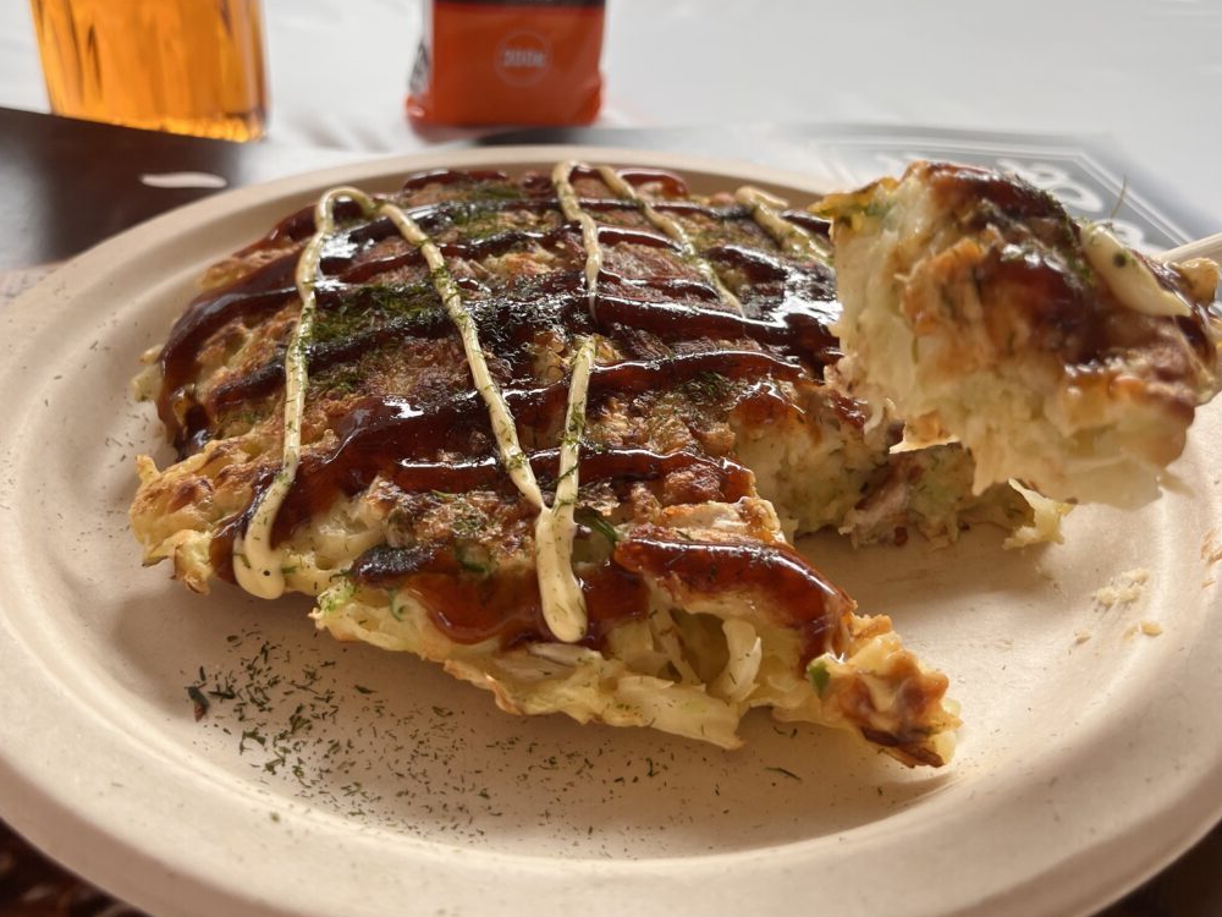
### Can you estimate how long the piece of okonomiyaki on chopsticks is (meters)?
0.068

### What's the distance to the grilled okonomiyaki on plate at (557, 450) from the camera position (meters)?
0.285

